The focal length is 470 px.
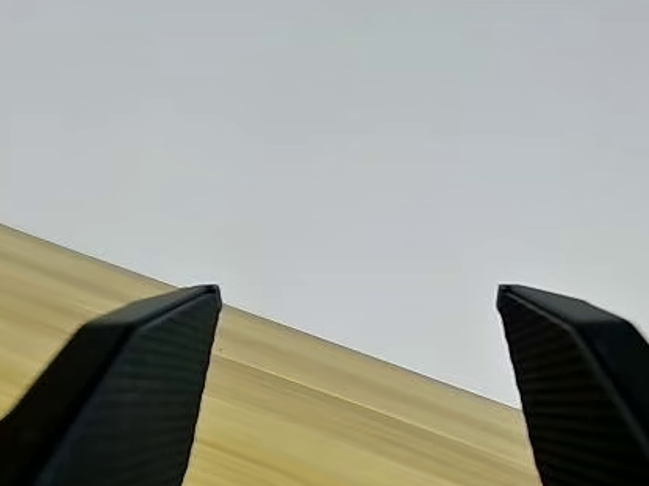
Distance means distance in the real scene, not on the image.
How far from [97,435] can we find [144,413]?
1.1 centimetres

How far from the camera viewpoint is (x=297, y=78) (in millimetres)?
694

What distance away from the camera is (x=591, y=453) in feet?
0.208

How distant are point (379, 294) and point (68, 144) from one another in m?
0.531

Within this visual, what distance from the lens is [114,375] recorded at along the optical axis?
0.218ft

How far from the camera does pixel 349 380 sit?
597 mm

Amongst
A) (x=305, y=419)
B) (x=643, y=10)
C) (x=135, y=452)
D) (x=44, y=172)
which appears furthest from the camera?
(x=44, y=172)

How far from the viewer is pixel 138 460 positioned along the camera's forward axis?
0.073 m

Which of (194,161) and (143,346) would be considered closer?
(143,346)

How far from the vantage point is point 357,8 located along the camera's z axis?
26.24 inches

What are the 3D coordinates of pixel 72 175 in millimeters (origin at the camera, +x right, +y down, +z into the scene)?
(-388, -104, 772)

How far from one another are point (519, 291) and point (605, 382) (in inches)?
1.25

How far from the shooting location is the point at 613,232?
2.128 ft

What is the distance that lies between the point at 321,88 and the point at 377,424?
1.517ft

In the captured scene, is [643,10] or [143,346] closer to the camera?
[143,346]

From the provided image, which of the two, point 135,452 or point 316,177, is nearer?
point 135,452

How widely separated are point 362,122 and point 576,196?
32.3 cm

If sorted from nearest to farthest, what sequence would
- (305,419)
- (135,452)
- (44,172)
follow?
(135,452) < (305,419) < (44,172)

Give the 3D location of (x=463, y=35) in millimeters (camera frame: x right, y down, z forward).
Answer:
(192, -287, 647)

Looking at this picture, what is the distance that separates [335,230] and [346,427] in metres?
0.315

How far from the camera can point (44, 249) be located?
0.753 meters

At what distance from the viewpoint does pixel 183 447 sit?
9.0 centimetres

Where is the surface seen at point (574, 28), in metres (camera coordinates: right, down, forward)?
(0.336, -0.288, 0.620)
